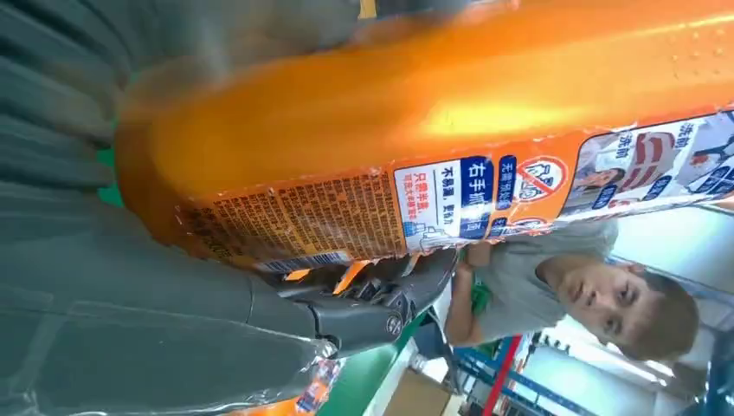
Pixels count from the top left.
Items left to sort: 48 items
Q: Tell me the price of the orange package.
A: I can't tell its price from the photo
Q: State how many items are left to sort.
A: 48 items
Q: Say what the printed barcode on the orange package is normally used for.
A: Scanning to identify the product
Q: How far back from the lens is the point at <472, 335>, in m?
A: 0.982m
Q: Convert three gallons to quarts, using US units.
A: 12 quarts
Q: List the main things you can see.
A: I can see a large orange package with printed labels, dark gripper parts, a person in a grey shirt, a cardboard box, a green surface and blue shelving.
